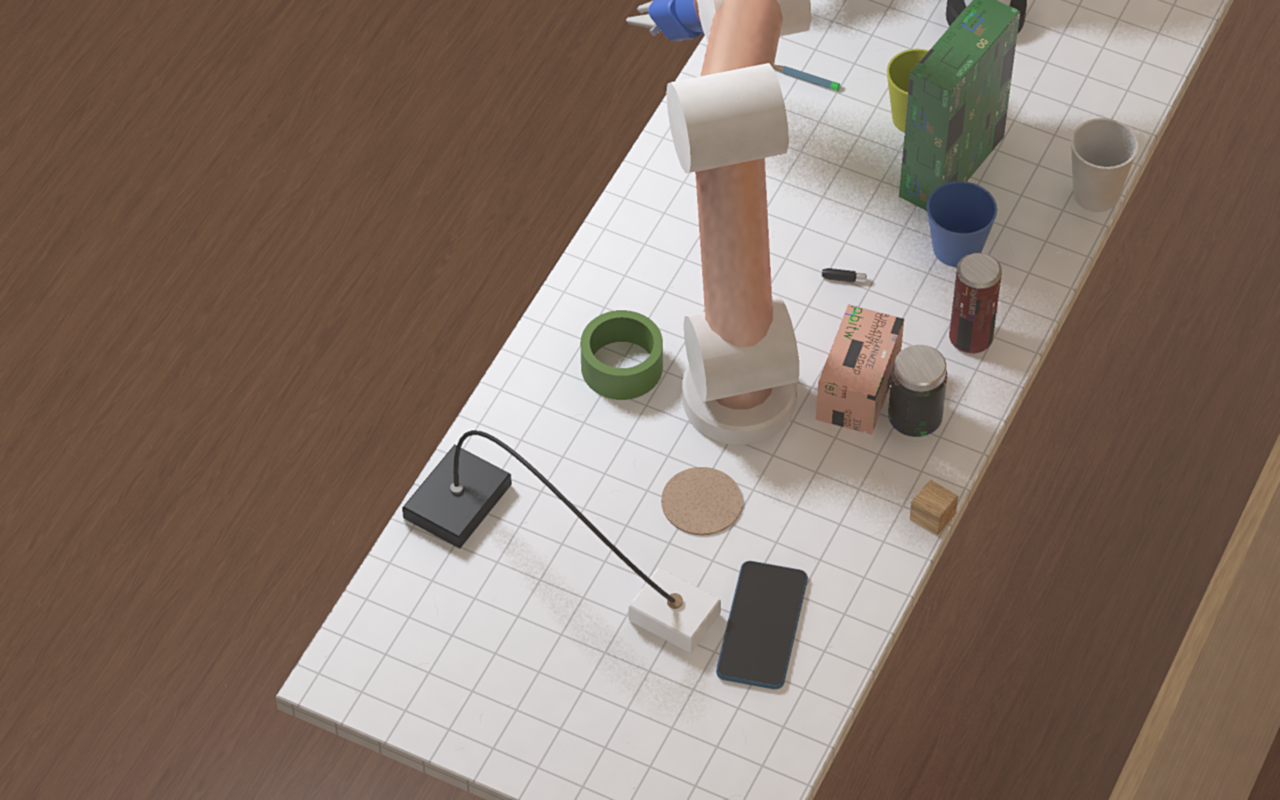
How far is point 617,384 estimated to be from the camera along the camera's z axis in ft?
12.962

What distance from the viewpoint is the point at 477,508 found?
3.851 m

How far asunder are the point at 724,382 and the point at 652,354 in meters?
0.136

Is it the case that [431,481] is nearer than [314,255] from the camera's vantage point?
Yes

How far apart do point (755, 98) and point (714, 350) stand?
0.334 metres

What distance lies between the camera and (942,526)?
3854 millimetres

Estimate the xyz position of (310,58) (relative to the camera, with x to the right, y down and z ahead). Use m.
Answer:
(-0.546, -0.566, 5.574)

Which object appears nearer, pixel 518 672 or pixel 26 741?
pixel 518 672

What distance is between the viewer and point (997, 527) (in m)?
5.010

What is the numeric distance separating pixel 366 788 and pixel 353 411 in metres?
0.663

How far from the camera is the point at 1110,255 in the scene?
5.320 meters

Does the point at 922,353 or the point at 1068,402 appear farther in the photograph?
the point at 1068,402

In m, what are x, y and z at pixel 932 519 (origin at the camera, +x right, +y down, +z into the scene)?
(0.334, 0.136, 3.838)

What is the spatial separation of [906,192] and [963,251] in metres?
0.130

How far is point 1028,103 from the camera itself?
4252 mm

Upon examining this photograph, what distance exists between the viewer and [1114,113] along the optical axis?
4242mm

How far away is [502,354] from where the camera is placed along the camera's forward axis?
13.175ft
